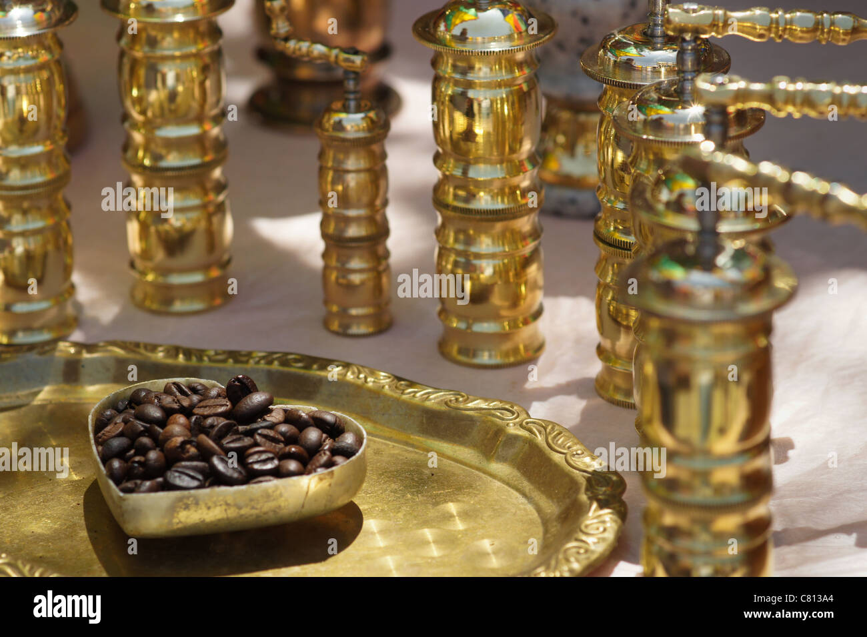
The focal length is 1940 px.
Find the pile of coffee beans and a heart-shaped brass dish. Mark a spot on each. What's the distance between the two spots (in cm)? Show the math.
Pile of coffee beans: at (213, 437), depth ~ 73.6 cm
Heart-shaped brass dish: at (228, 497), depth ~ 71.3 cm
Difference in the image plane ~ 2.2 cm
Depth difference = 73.6 - 71.3 = 2.3 cm
Distance = sqrt(difference in the image plane**2 + depth difference**2) = sqrt(2.2**2 + 2.3**2) = 3.2 cm
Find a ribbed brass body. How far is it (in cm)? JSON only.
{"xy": [612, 191], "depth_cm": 82.1}
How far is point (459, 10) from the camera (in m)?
0.833
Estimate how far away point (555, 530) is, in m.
0.738
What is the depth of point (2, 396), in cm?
84.4
